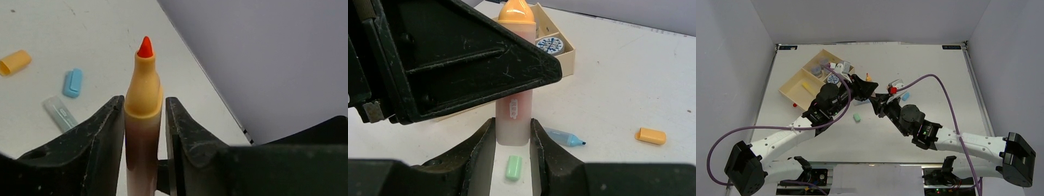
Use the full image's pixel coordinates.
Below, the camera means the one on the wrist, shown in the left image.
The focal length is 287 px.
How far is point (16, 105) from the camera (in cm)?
38.5
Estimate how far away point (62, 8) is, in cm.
52.7
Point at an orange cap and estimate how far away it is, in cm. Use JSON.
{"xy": [14, 62], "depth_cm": 39.6}
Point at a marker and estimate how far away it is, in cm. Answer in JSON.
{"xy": [143, 104], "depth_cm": 10.5}
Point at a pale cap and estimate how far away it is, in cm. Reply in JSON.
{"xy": [60, 112], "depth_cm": 40.7}
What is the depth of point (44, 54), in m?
0.452
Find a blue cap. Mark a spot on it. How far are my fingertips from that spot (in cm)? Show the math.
Where the fingertips would meet: at (144, 102), depth ≈ 14.9 cm
Blue cap: at (73, 83), depth ≈ 44.0 cm
Ahead = object depth − fingertip depth = 44.0 − 14.9 = 29.1 cm
Right of the fingertips ≈ -12.0 cm
Down from the fingertips ≈ 0.3 cm
Distance = √(ahead² + right² + down²) = √(29.1² + (-12.0)² + 0.3²) = 31.5 cm
